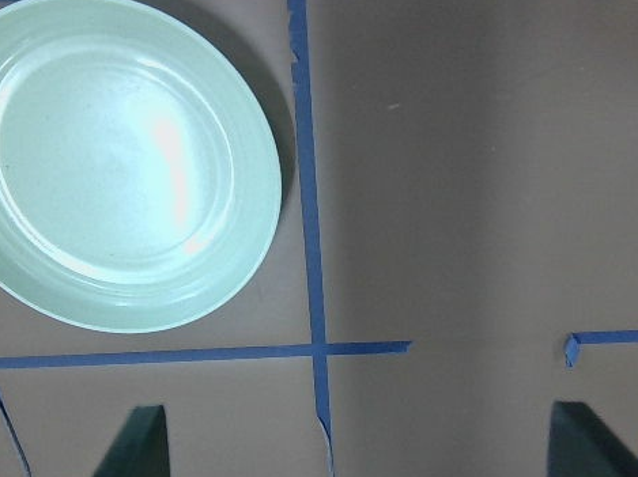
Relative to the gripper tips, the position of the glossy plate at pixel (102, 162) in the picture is higher.
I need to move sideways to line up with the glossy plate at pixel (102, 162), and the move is 13.6 cm left.
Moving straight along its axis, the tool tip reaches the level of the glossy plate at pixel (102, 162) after 21.8 cm.
